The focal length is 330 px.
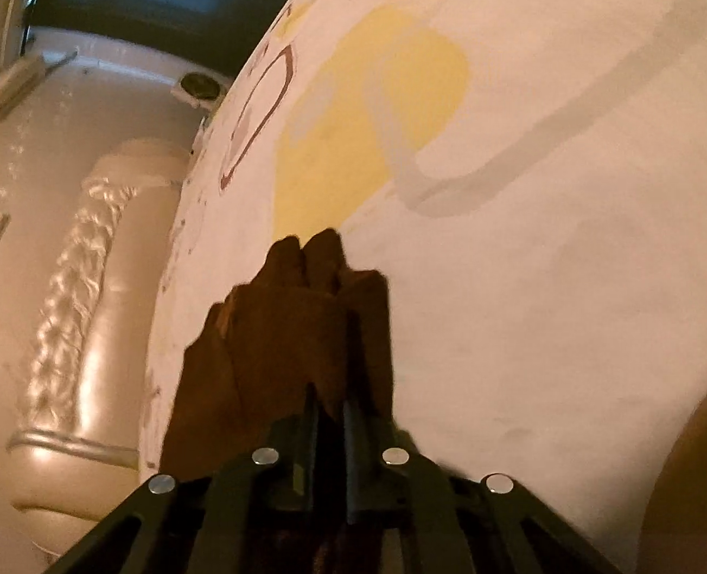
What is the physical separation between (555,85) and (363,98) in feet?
0.396

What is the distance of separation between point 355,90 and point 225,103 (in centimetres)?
126.9

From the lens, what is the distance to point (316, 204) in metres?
0.185

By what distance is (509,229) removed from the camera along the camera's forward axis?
0.273 ft

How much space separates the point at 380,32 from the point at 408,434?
0.773ft

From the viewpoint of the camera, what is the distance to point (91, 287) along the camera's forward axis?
40.55 inches

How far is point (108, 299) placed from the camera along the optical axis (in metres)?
1.036

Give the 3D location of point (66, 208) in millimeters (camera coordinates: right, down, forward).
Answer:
(-1487, -444, 1228)

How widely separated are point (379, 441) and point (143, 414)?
1.076 meters

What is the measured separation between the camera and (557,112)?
0.241 feet

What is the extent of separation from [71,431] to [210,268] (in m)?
0.974

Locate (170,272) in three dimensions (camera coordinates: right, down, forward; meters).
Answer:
(-0.566, -0.051, 0.927)

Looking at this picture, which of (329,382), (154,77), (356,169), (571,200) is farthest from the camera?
(154,77)

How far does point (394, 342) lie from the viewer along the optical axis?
11.0cm

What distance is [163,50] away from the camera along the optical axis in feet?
6.302

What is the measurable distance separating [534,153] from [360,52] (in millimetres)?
179

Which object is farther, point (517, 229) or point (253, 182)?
point (253, 182)

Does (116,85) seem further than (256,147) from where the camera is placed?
Yes

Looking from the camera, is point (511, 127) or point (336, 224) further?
point (336, 224)

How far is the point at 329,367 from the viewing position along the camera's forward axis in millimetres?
112

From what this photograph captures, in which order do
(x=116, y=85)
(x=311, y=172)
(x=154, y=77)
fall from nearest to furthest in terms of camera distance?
(x=311, y=172) < (x=116, y=85) < (x=154, y=77)

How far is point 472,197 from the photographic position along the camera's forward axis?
97 millimetres

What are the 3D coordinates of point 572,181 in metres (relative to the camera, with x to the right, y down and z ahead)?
(0.056, -0.028, 0.069)
